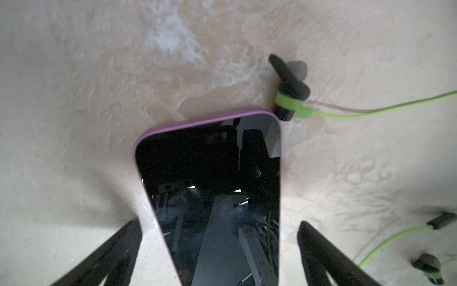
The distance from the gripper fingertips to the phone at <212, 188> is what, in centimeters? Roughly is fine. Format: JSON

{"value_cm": 3}

